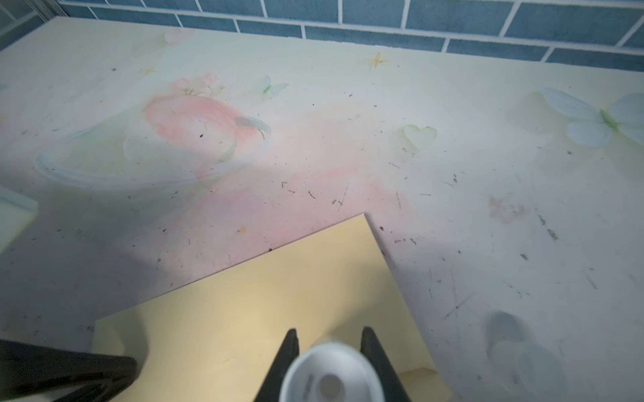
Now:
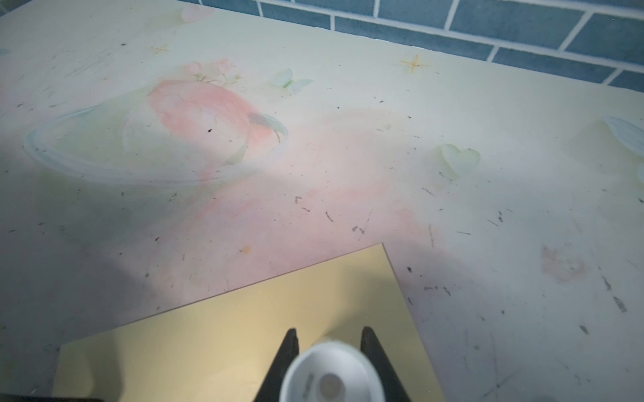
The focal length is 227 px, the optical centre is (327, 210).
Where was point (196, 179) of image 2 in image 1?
[193, 177]
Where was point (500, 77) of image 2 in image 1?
[451, 64]
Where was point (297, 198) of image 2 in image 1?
[283, 183]
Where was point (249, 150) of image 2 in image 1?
[238, 149]
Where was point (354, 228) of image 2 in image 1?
[334, 201]
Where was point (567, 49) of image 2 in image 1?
[506, 35]
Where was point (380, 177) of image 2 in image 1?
[353, 158]
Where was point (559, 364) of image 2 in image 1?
[506, 285]
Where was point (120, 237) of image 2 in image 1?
[131, 233]
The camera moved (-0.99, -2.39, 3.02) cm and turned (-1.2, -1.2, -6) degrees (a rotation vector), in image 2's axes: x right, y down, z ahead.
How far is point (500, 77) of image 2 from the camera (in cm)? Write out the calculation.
In image 1: (451, 64)
Lens distortion: small, but non-square pixels can throw off triangulation
Depth by eye ≈ 25.2 cm
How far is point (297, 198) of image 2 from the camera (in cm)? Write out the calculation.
In image 1: (283, 183)
Lens distortion: small
Without the rotation = (283, 183) rotated by (1.2, 1.2, 6) degrees = (291, 174)
Disparity in y = 174 − 198 = -24 px
Pixels from centre = 174 − 210 = -36 px
Depth = (focal length × move down − pixels from centre × move ahead) ÷ disparity = (227 × (-2.39) − (-36) × 3.02) ÷ (-24) = (-542.53 − (-108.72)) ÷ (-24) = -433.81 ÷ (-24) = 18.1 cm
